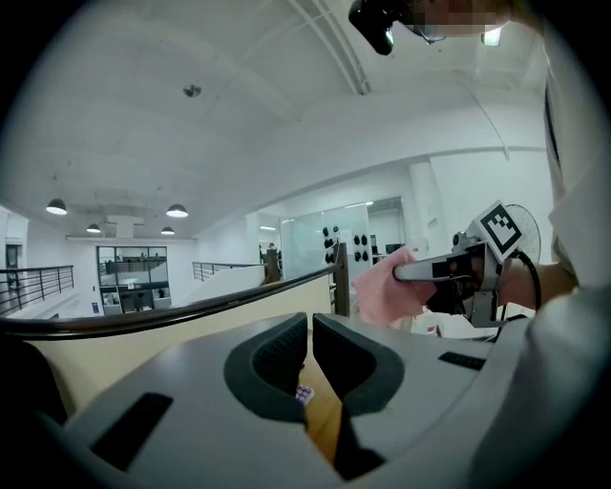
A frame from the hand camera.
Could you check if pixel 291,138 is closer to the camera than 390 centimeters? yes
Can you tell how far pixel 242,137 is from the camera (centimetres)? 239 centimeters
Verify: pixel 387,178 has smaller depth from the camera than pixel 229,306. no
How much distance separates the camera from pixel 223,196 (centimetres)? 344 centimeters
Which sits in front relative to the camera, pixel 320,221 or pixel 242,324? pixel 242,324
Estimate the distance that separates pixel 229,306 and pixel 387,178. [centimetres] 388 centimeters
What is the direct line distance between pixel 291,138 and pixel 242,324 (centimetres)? 277 centimeters
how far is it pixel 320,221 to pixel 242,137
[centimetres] 294 centimeters
